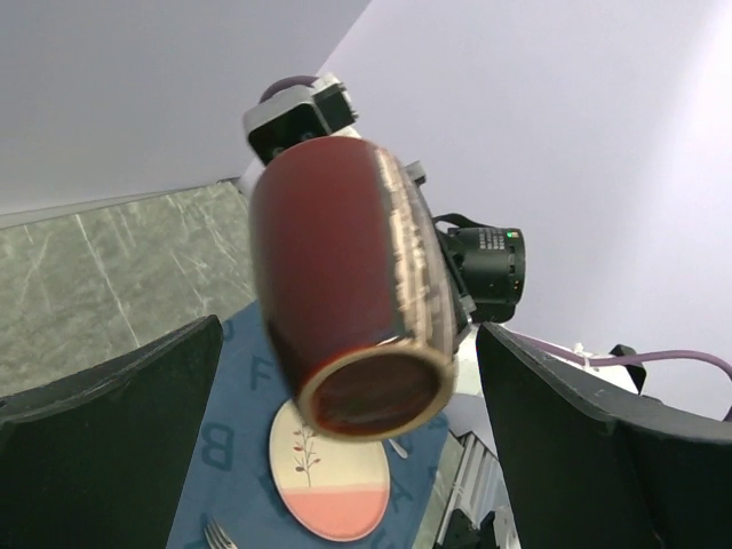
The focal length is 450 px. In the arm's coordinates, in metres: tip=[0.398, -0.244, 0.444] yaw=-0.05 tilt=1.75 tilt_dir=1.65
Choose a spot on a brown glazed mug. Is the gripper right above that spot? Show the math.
Brown glazed mug: pixel (351, 277)
Spot straight below the gripper: (346, 330)
Gap right in the picture ~ -0.019 m
Gap up in the picture ~ -0.014 m (measured in the arm's xy plane; from this camera angle, the point appears above the landing spot)
Picture right, in the arm's axes = (cos(yaw), sin(yaw)) = (cos(-0.05), sin(-0.05)) = (0.999, -0.050)
Picture up, in the arm's axes = (-sin(yaw), cos(yaw)) = (0.050, 0.999)
Move = gap right * picture right + gap up * picture up = -0.019 * (0.999, -0.050) + (-0.014) * (0.050, 0.999) = (-0.020, -0.013) m
Target = tip + move = (0.398, -0.244) + (-0.020, -0.013) = (0.378, -0.257) m
Length of the move = sqrt((-0.020)**2 + (-0.013)**2) = 0.024 m
Lined up (within 0.02 m)? 0.024 >= 0.02, so no
